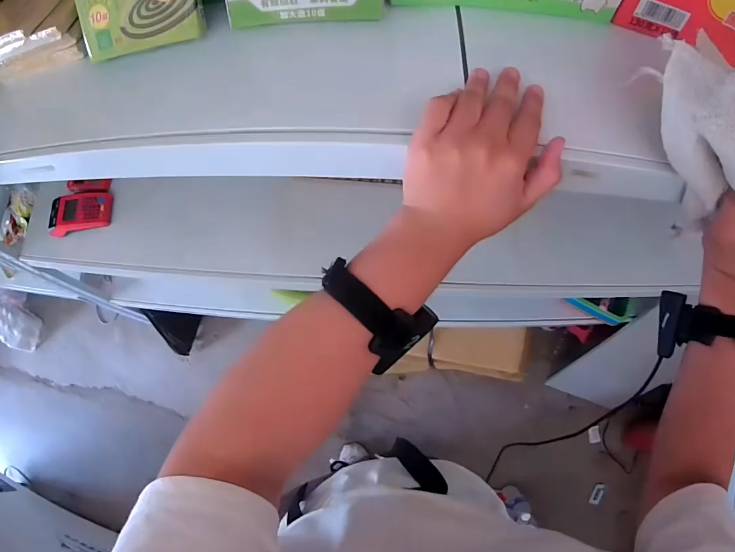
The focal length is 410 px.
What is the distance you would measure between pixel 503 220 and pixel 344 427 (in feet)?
4.401

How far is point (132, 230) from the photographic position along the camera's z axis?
2.418 ft

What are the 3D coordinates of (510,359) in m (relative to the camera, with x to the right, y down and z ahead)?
(0.499, 0.298, 1.367)

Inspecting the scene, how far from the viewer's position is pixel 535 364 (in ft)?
4.728

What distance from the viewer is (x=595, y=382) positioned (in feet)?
4.595

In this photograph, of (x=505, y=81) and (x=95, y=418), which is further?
(x=95, y=418)

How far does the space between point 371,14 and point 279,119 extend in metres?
0.126

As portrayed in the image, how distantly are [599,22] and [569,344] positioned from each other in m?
1.266

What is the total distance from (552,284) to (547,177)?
0.729m

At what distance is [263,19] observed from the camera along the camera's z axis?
30.5 centimetres

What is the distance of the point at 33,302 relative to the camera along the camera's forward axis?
1.522 metres

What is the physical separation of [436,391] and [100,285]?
121.9 cm

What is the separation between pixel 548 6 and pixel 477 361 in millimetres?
1240

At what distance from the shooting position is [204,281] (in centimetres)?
94.5

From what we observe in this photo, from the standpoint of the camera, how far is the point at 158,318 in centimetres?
130.6

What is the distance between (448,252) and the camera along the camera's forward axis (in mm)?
289

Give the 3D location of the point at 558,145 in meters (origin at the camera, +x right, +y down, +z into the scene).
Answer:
(0.136, -0.091, 0.258)

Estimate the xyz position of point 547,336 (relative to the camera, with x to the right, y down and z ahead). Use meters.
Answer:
(0.673, 0.237, 1.430)

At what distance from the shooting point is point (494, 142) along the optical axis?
0.247m
